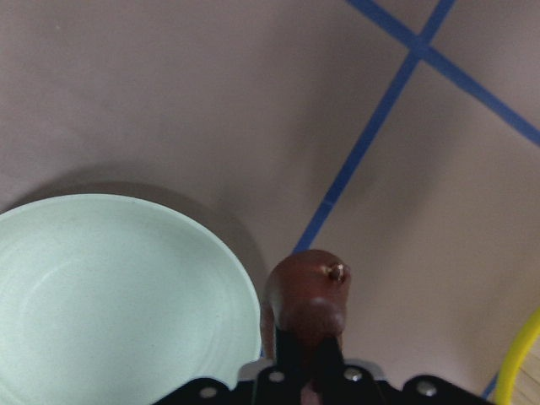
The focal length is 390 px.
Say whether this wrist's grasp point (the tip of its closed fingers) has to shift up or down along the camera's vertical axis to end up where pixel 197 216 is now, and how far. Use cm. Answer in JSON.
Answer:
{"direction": "up", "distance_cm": 4.9}

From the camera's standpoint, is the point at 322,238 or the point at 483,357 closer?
the point at 322,238

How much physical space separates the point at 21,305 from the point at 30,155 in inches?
3.78

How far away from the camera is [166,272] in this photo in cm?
25.8

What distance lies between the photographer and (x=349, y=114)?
0.848 feet

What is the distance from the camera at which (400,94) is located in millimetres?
262

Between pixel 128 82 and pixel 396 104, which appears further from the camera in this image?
pixel 396 104

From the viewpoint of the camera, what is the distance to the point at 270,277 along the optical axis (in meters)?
0.18

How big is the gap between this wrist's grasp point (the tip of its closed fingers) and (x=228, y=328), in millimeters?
124

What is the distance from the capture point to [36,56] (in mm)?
212

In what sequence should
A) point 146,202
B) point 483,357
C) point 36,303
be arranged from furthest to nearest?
point 483,357 → point 36,303 → point 146,202

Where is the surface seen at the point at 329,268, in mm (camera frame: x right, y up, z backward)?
(24, -29, -167)

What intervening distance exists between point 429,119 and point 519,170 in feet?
0.30

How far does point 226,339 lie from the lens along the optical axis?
274 mm

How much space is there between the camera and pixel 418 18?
0.820ft

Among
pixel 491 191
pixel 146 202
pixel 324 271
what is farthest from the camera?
pixel 491 191

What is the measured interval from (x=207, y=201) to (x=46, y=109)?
0.10m

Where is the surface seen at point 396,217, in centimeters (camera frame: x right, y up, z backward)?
(9.0, -1.1, -28.8)

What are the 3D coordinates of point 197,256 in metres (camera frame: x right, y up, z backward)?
(-0.051, -0.036, -0.257)

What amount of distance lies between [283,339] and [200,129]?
5.76 inches

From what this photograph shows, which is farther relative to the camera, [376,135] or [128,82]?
[376,135]

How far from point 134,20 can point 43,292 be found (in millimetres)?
174

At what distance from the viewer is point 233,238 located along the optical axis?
0.27 m

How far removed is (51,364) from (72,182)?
126mm

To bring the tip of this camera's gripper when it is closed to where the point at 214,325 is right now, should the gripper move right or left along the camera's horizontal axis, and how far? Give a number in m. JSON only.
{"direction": "left", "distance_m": 0.053}

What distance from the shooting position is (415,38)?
0.25 m

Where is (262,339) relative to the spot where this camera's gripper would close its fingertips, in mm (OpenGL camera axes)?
(-17, -2, -10)
